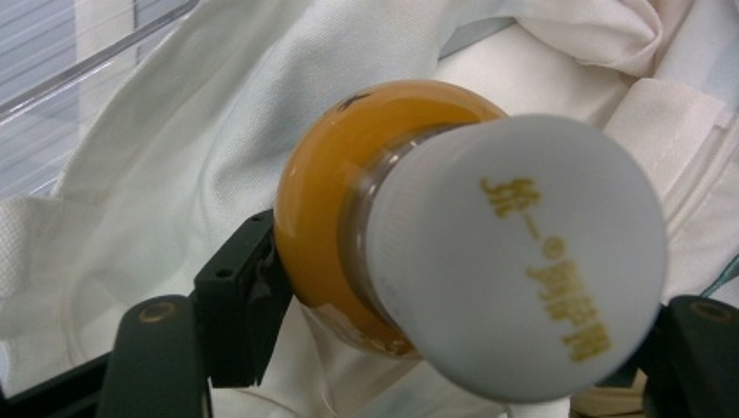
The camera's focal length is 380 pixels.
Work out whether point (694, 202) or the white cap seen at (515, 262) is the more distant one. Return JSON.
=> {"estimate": "point (694, 202)"}
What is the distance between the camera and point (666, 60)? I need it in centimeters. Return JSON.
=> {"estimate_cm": 18.5}
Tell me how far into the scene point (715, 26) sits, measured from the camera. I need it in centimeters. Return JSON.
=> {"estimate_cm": 17.9}
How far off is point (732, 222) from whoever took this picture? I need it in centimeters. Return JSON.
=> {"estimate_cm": 15.5}
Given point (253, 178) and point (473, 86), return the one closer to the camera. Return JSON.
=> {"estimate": "point (253, 178)"}
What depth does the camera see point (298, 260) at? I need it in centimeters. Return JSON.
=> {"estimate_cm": 8.4}
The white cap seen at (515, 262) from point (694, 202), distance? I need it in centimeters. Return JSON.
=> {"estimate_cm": 17.4}
